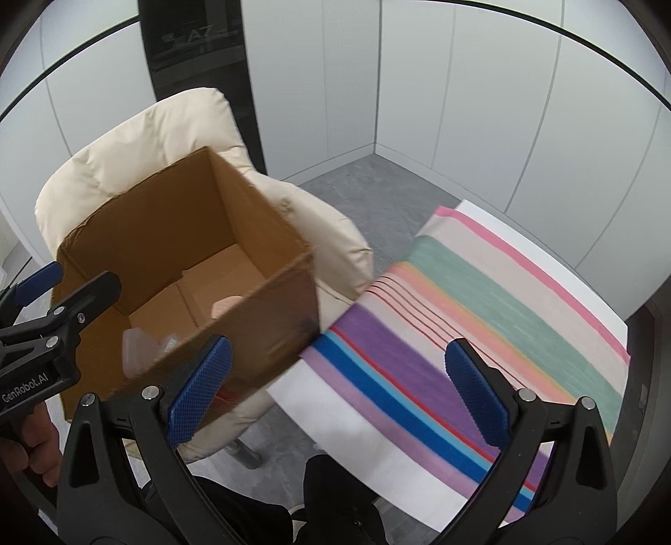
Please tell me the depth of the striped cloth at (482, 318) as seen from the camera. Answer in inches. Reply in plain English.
The camera sees the striped cloth at (482, 318) at a depth of 13 inches.

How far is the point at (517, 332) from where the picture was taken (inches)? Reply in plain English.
The range from the camera to the point at (517, 332) is 13 inches.

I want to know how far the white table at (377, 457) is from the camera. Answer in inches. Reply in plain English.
Seen from the camera, the white table at (377, 457) lies at a depth of 9 inches.

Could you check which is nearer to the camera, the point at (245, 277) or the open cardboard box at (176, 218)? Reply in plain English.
Of the open cardboard box at (176, 218) and the point at (245, 277), the one nearer the lens is the open cardboard box at (176, 218).

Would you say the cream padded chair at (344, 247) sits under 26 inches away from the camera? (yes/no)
Yes

